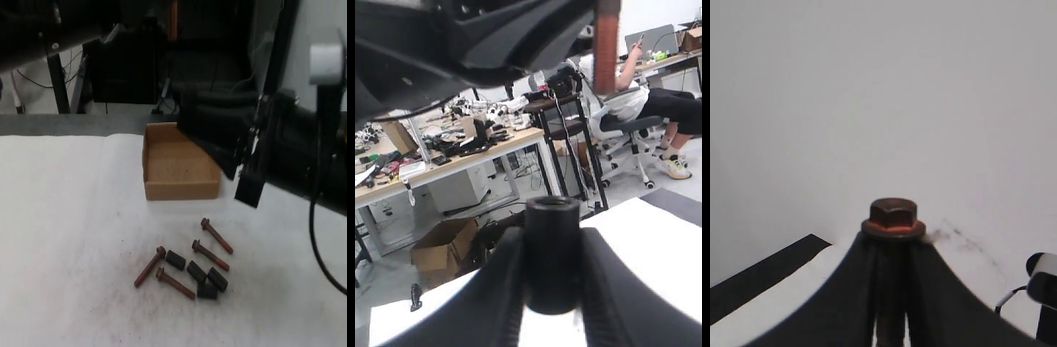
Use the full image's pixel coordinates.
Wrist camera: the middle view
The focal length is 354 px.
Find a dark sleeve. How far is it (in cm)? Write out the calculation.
Location: (552, 267)
Opposite edges: (552, 196), (552, 314)
Span in pixels = 314 - 196 = 118 px
Physical span ≈ 3.4 cm
Distance from the camera = focal length * physical span / span in pixels = 354 * 3.4 / 118 = 10.2 cm
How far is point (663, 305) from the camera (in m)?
0.075
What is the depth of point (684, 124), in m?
2.418
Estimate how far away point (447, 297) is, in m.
0.656
